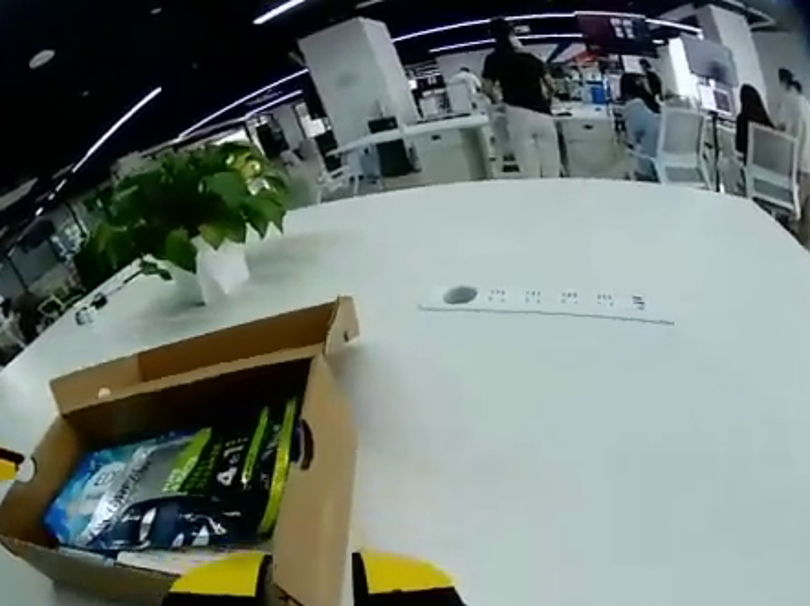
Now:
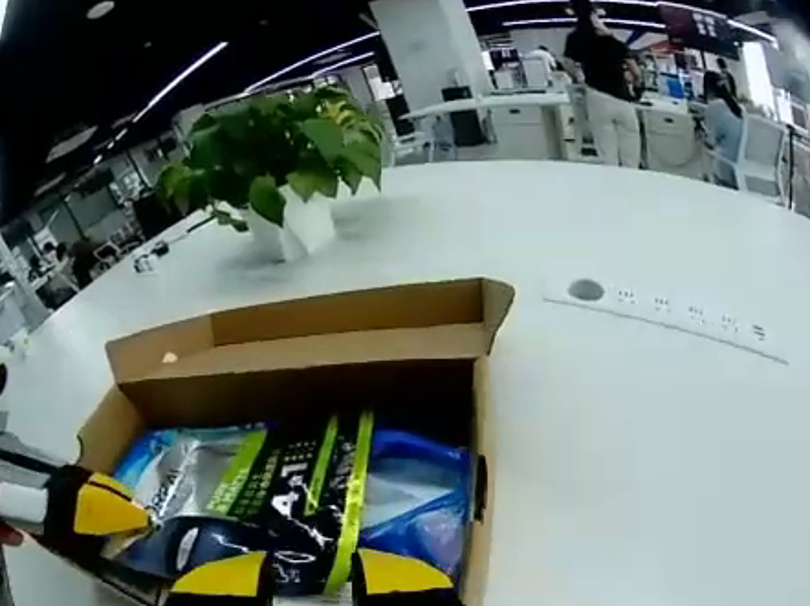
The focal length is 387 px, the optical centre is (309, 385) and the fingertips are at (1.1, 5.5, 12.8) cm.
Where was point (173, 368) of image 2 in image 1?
[106, 398]
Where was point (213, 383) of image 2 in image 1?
[136, 403]
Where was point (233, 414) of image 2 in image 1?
[153, 429]
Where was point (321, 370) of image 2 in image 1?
[209, 381]
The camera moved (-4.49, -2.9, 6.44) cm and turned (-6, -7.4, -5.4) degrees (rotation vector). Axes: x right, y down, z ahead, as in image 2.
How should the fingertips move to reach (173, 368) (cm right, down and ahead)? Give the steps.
Same point in image 1: (106, 398)
Lens distortion: large, but it has little effect on this depth
Corrected for the turn = (106, 398) rotated by (6, 7.4, 5.4) degrees = (167, 342)
Shift in y = 342 - 368 = -26 px
Pixels from centre = 342 - 385 = -43 px
Depth = (focal length * move down - pixels from centre * move ahead) / shift = (387 * (-2.9) - (-43) * 6.44) / (-26) = (-1122.3 - (-276.92)) / (-26) = -845.38 / (-26) = 32.5 cm
Right of the camera ~ -11.9 cm
Down from the camera ~ -1.5 cm
Offset = (right, down, depth) - fingertips = (-11.9, -1.5, 32.5) - (1.1, 5.5, 12.8) = (-13.0, -7.0, 19.7) cm
Is that point where the fingertips would close? no
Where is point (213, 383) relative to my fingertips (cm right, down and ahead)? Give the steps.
Same point in image 1: (136, 403)
Lens distortion: small
Corrected for the turn = (136, 403) rotated by (6, 7.4, 5.4) degrees = (194, 349)
Shift in y = 349 - 383 = -34 px
Pixels from centre = 349 - 385 = -36 px
Depth = (focal length * move down - pixels from centre * move ahead) / shift = (387 * (-2.9) - (-36) * 6.44) / (-34) = (-1122.3 - (-231.84)) / (-34) = -890.46 / (-34) = 26.2 cm
Right of the camera = (x - centre x) * depth / focal length = (213 - 309) * 26.2 / 387 = -6.5 cm
Down from the camera = (y - centre y) * depth / focal length = (383 - 385) * 26.2 / 387 = -0.1 cm
Offset = (right, down, depth) - fingertips = (-6.5, -0.1, 26.2) - (1.1, 5.5, 12.8) = (-7.6, -5.6, 13.4) cm
Is that point where the fingertips would close? no
